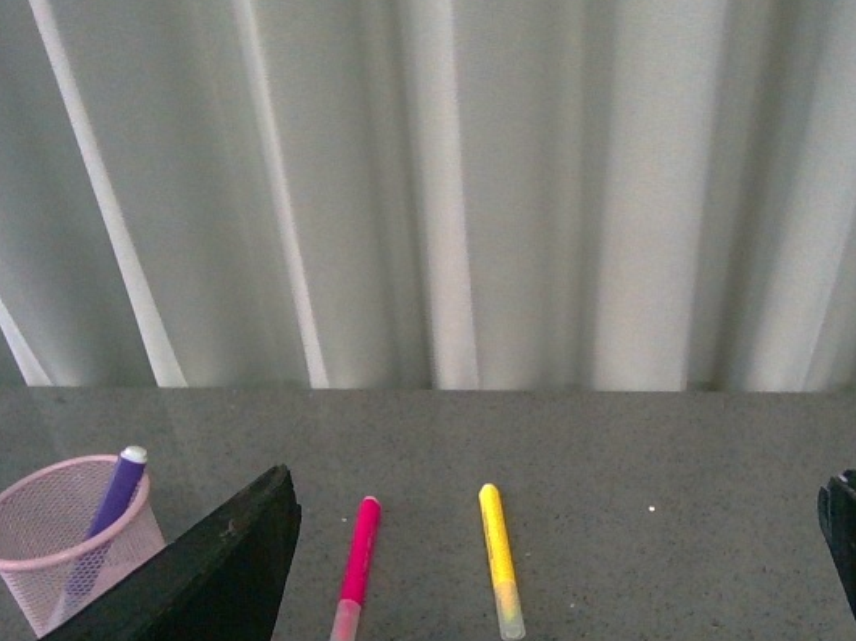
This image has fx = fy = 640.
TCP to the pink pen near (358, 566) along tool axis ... 229 mm.
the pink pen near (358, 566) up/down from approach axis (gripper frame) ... Down 283 mm.
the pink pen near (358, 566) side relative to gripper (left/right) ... Left.
